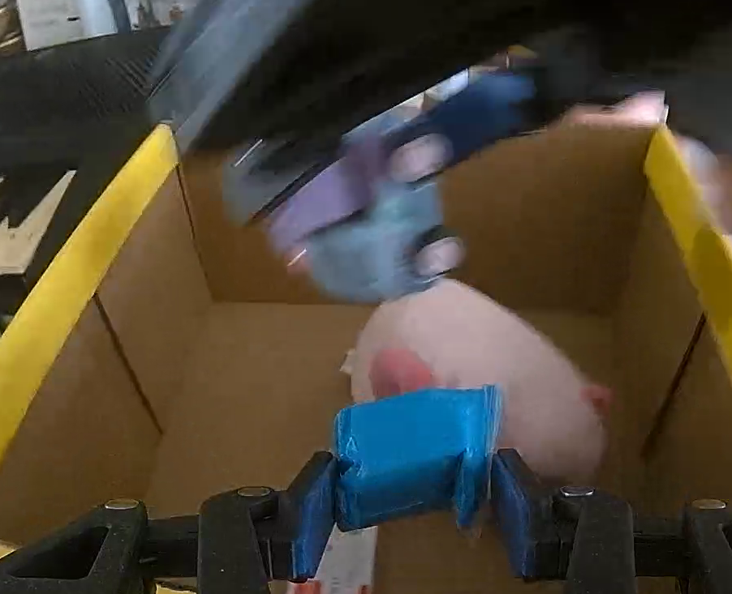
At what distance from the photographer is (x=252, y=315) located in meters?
0.336

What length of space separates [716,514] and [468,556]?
0.161 m

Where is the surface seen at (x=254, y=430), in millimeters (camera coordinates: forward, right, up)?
(279, -53, -63)

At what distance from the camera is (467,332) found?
212mm

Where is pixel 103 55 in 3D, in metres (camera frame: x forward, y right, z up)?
(0.561, -0.281, 0.254)

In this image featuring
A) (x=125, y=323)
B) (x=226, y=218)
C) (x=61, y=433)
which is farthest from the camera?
(x=226, y=218)

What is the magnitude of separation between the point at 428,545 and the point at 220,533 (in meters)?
0.167

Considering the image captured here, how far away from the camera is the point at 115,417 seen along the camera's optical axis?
232 millimetres

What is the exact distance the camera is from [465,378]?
0.201 meters

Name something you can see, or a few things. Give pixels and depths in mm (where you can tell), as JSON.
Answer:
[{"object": "small blue printed block", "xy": [414, 458], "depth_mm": 131}, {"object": "toy car", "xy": [369, 239], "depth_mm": 155}, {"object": "pink plush toy", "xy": [499, 377]}]

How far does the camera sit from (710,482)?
0.547ft

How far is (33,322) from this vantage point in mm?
178

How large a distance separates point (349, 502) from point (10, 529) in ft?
0.378

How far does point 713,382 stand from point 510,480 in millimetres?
102

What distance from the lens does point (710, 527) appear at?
0.078 metres

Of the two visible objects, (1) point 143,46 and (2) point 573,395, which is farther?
(1) point 143,46

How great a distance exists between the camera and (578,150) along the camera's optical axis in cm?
25.4

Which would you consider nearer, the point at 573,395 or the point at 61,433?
the point at 61,433
